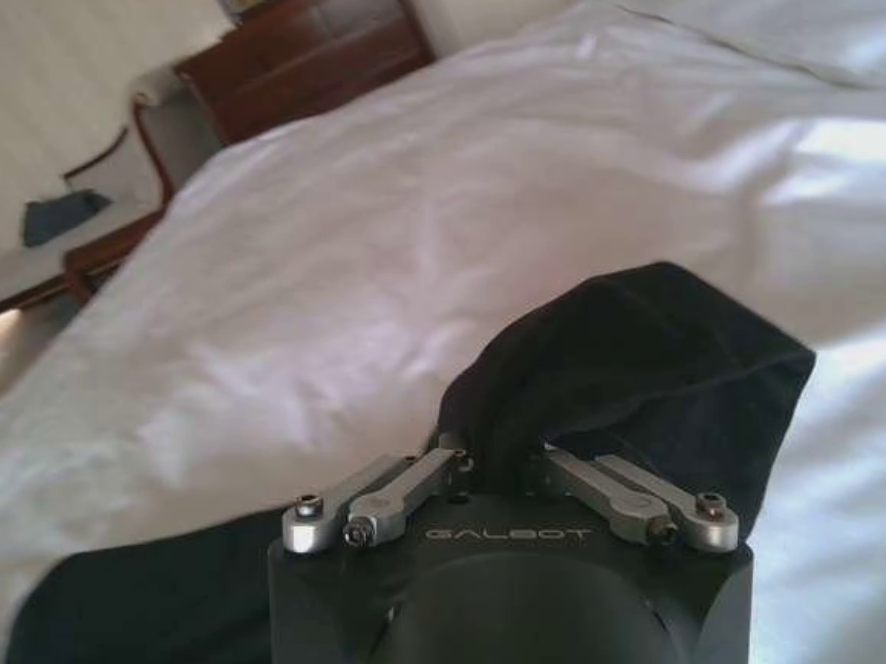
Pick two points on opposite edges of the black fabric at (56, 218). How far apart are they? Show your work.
Real span ≈ 44.4 cm
Opposite edges: (24, 226), (106, 207)
Span in the image = sqrt((106 - 24)^2 + (226 - 207)^2) = 84 px
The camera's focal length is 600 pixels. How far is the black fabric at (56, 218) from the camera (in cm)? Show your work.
Distance from the camera = focal length * real span / span in the image = 600 * 44.4 / 84 = 317.1 cm
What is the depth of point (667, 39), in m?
0.831
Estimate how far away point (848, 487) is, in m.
0.255
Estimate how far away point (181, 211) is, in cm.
128.4
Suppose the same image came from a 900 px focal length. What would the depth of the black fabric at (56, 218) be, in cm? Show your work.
Distance from the camera = focal length * real span / span in the image = 900 * 44.4 / 84 = 475.7 cm
